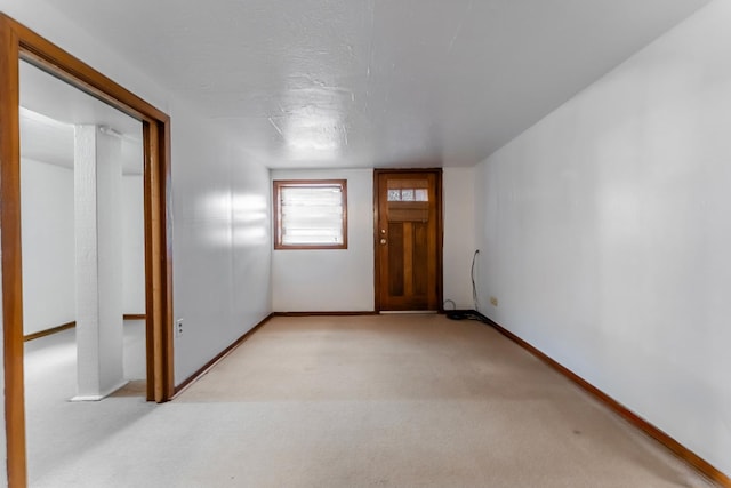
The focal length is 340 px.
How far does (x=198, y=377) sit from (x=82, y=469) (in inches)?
42.9

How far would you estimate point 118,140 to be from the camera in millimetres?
2758

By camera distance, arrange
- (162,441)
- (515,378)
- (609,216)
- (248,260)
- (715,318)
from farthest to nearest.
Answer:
(248,260) > (515,378) > (609,216) > (162,441) > (715,318)

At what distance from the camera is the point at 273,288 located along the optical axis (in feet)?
16.7

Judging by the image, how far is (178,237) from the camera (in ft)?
8.32

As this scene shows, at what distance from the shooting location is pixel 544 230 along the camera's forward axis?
10.0 ft

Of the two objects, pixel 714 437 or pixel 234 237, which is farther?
pixel 234 237

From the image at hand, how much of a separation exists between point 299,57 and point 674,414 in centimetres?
273

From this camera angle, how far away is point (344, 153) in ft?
13.6

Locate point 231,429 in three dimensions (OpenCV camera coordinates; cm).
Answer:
(-78, 108, 200)

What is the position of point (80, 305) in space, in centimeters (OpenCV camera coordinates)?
(-206, 45, 248)

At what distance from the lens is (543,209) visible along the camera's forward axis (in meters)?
3.08

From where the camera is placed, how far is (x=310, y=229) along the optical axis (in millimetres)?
5168

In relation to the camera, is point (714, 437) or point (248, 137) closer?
point (714, 437)

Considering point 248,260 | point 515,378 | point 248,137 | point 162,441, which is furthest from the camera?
point 248,260

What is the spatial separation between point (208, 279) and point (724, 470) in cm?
338

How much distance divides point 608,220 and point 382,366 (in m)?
2.03

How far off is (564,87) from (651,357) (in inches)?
70.4

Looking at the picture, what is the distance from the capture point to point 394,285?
5.12 meters

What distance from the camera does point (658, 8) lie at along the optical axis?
61.1 inches

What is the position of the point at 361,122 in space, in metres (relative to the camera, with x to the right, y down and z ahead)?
(-0.04, -1.07, 3.02)

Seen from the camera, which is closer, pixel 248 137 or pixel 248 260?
pixel 248 137

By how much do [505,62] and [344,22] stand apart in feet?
3.30
